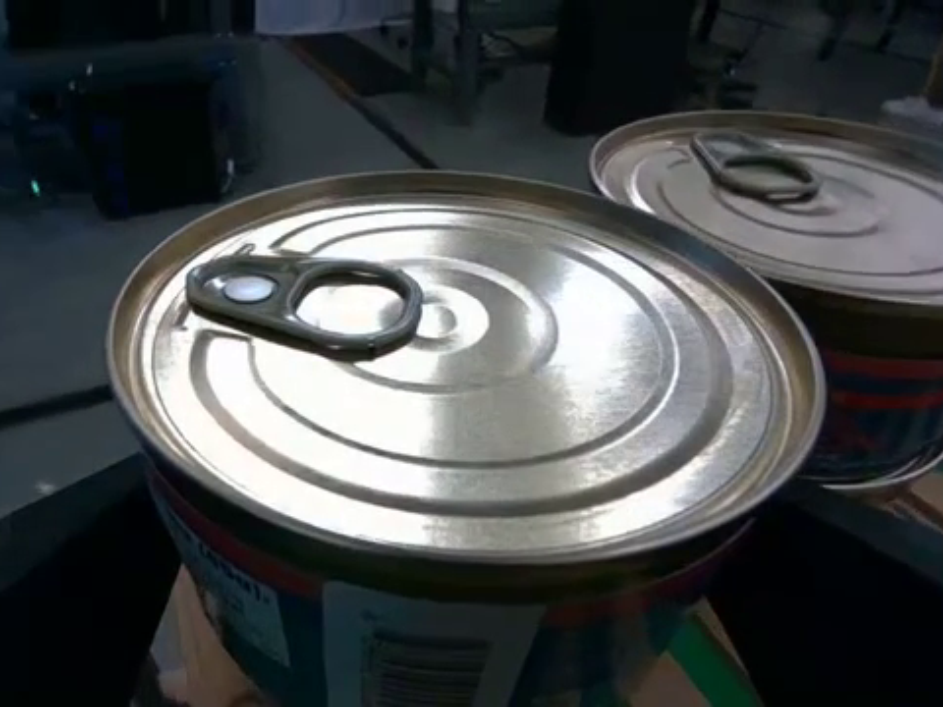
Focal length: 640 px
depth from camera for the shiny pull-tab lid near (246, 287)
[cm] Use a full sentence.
The shiny pull-tab lid near (246, 287) sits 9.3 cm from the camera.
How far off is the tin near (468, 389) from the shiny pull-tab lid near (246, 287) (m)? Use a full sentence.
The Euclidean distance from the shiny pull-tab lid near (246, 287) to the tin near (468, 389) measures 0.036 m.
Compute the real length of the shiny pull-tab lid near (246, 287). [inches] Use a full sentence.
End to end, the shiny pull-tab lid near (246, 287) spans about 1.3 in.
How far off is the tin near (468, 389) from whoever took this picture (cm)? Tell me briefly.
The tin near (468, 389) is at a depth of 8.2 cm.
